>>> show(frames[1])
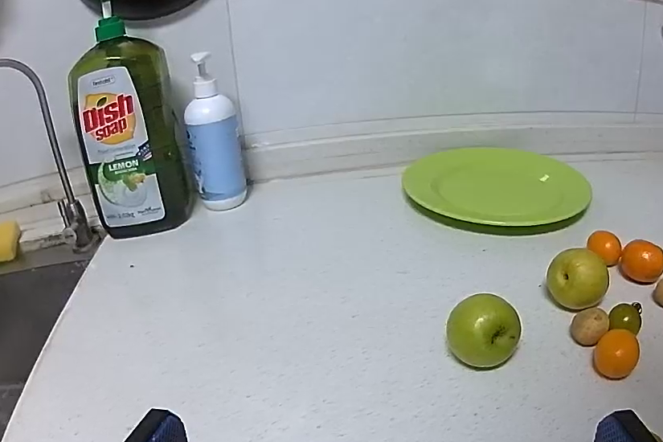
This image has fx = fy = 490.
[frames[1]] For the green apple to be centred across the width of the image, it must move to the left.
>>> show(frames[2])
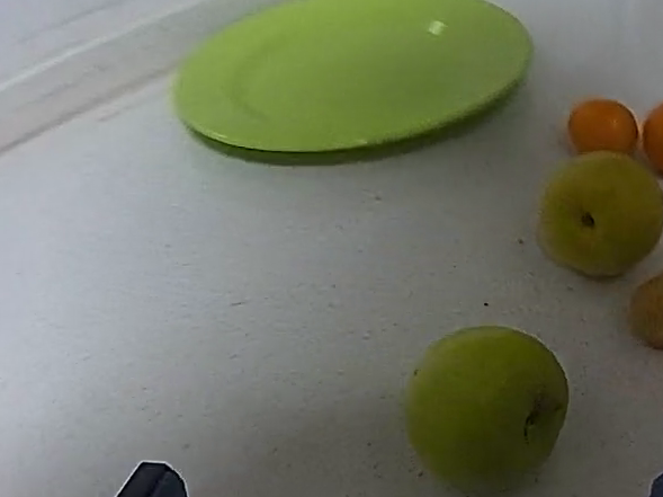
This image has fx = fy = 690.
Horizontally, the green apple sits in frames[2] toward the right.
